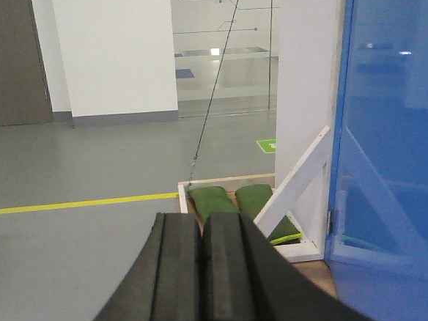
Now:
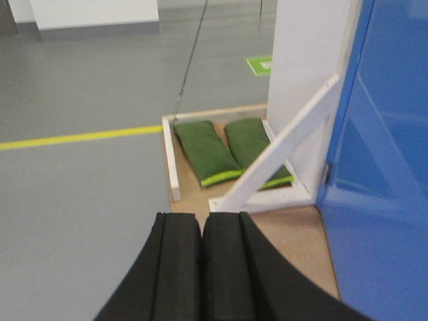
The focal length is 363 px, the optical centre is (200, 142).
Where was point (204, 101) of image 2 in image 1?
[217, 173]
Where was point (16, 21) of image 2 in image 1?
[53, 111]
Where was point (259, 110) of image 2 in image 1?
[267, 177]
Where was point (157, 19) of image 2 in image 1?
[176, 110]
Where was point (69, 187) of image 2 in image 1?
[88, 241]
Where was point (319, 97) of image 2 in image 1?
[315, 146]
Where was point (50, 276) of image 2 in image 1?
[64, 317]
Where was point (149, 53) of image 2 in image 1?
[168, 136]
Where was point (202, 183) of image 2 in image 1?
hidden
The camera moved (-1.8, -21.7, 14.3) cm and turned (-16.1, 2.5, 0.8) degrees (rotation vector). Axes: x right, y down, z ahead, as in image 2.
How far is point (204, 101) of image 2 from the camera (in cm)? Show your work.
Same point in image 1: (217, 173)
Lens distortion: small
With the camera's turn undone = (217, 173) rotated by (16.1, -2.5, -0.8) degrees = (201, 70)
Disparity in y = 70 - 101 = -31 px
Pixels from centre = 70 - 142 = -72 px
Depth = (focal length × move down - pixels from centre × move ahead) / disparity = (363 × (-21.7) - (-72) × 14.3) / (-31) = (-7877.1 - (-1029.6)) / (-31) = -6847.5 / (-31) = 220.9 cm
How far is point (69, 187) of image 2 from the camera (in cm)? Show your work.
Same point in image 1: (88, 241)
Lens distortion: small
With the camera's turn undone = (88, 241) rotated by (16.1, -2.5, -0.8) degrees = (75, 139)
Disparity in y = 139 - 187 = -48 px
Pixels from centre = 139 - 142 = -3 px
Depth = (focal length × move down - pixels from centre × move ahead) / disparity = (363 × (-21.7) - (-3) × 14.3) / (-48) = (-7877.1 - (-42.9)) / (-48) = -7834.2 / (-48) = 163.2 cm
